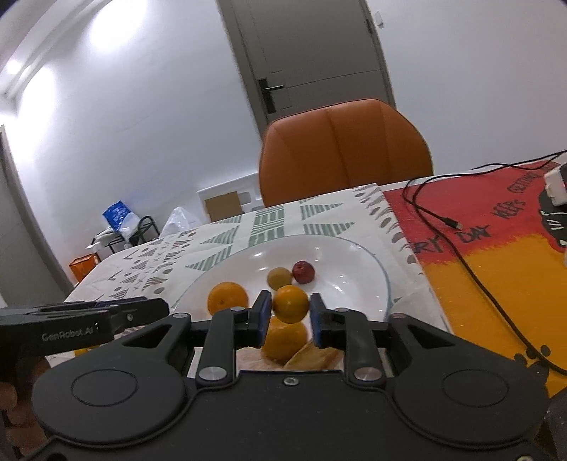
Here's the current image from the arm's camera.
Is the camera more than 55 centimetres away from the point at [248, 28]?
yes
Estimate the camera's range to the point at [200, 171]. Give it in cm. A rough figure will do. Write numbers in words.
one hundred seventy-two centimetres
How far does the point at [207, 217] lie from the point of view of this shot, in cm? A rough figure will do. Write numbers in words.
one hundred eighty-one centimetres
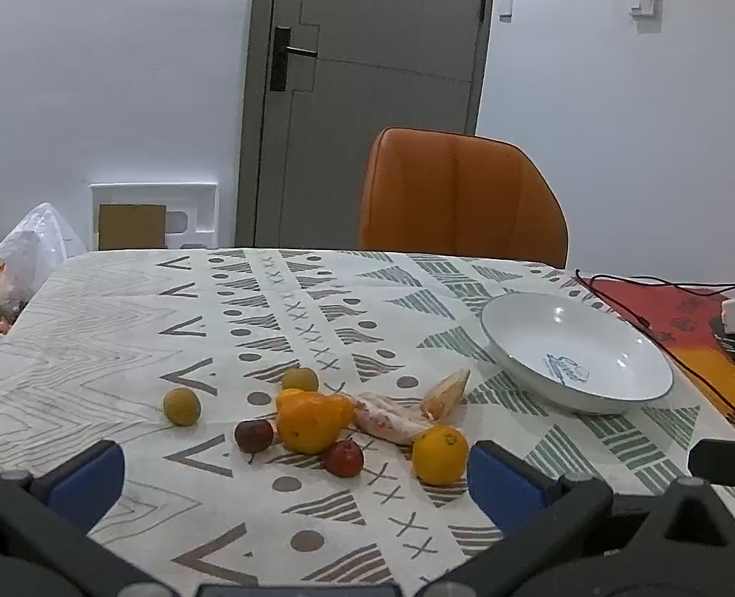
Is the camera more than 54 centimetres away from the point at [345, 505]?
no
Estimate the camera's range to the point at [655, 407]. Give it in cm. A rough figure will do. Write numbers in words.
forty-six centimetres
How far does the point at [373, 92] lie from the point of view of this shot, in cm? A rough figure will do. Write numbers in words.
one hundred eighty-two centimetres
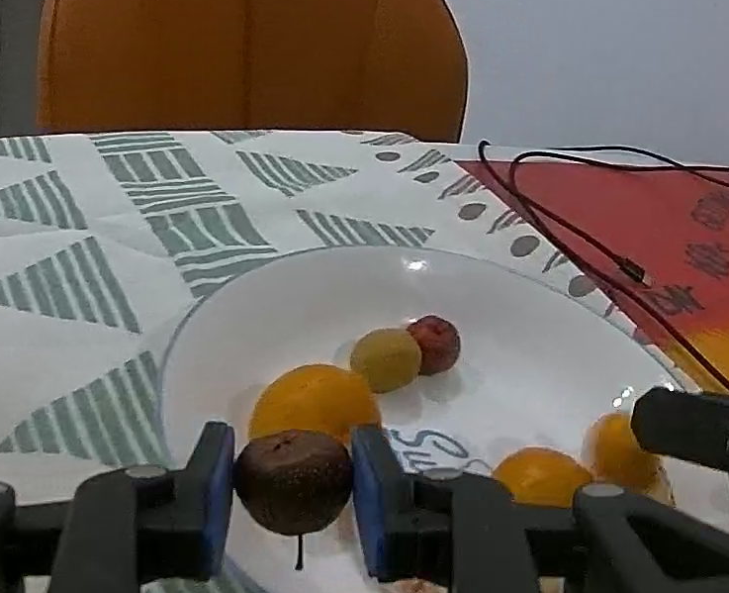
Is the camera more than 12 centimetres away from the point at [212, 347]?
yes
Estimate the camera's range to the point at [419, 492]. Give it in cm. A rough figure will do. Write numbers in words.
eleven centimetres
How far does the point at [464, 432] lie from the point of view of this shot, in cm? A rough figure will do. Write numbers in words.
twenty-nine centimetres
